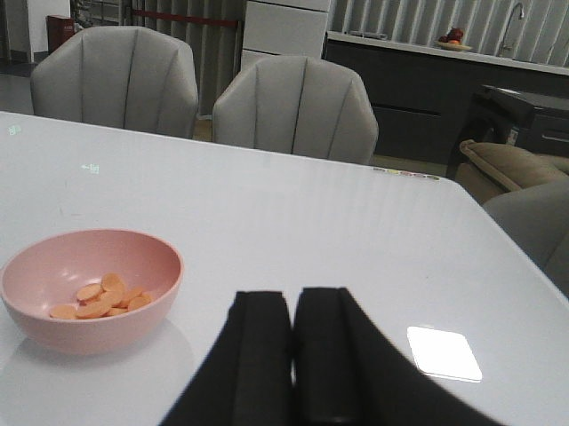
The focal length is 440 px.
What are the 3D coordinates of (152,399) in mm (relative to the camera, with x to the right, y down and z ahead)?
(-92, 140, 312)

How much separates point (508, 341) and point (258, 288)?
252 mm

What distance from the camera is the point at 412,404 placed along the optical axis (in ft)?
0.226

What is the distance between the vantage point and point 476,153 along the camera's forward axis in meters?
1.561

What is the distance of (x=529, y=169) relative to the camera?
4.364 feet

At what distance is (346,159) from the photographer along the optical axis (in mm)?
1258

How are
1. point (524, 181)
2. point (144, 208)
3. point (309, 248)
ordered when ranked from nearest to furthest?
point (309, 248) → point (144, 208) → point (524, 181)

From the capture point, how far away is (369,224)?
2.104 ft

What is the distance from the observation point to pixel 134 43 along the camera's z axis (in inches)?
52.91

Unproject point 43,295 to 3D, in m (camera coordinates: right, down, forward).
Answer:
(-0.197, 0.076, 0.363)

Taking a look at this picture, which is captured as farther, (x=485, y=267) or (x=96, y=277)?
(x=485, y=267)

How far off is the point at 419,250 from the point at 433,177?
1.169 ft

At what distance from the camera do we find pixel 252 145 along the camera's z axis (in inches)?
51.49

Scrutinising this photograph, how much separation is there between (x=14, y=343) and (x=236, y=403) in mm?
344

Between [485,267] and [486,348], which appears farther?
[485,267]

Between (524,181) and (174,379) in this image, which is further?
(524,181)

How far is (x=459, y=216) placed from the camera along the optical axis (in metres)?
0.719

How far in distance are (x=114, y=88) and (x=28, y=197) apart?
2.825 ft

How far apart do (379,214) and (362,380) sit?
0.620 metres

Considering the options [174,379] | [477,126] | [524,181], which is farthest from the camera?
[477,126]

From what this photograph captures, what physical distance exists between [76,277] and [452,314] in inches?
14.64

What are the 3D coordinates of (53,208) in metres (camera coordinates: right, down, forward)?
(-0.286, 0.007, 0.551)

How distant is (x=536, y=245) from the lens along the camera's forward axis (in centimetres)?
69.6
